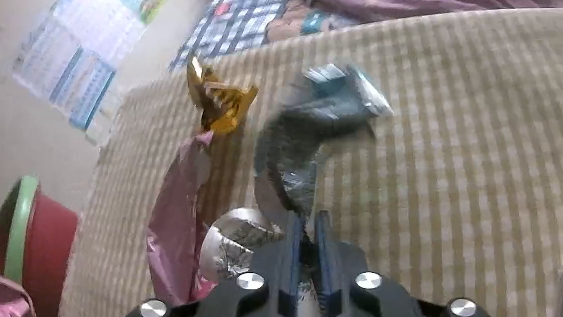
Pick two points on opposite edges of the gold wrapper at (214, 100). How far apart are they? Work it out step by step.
Actual size ≈ 4.4 cm
Edge pixels: (188, 88), (245, 116)
Size in pixels = √((245 − 188)² + (116 − 88)²) = 64 px
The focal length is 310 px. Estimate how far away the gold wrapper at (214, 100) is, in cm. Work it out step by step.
Depth = focal length × actual size ÷ size in pixels = 310 × 4.4 ÷ 64 = 21.3 cm
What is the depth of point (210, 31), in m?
0.976
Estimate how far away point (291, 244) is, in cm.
10.1
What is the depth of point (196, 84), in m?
0.197
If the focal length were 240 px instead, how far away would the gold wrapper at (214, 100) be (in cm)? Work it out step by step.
Depth = focal length × actual size ÷ size in pixels = 240 × 4.4 ÷ 64 = 16.5 cm
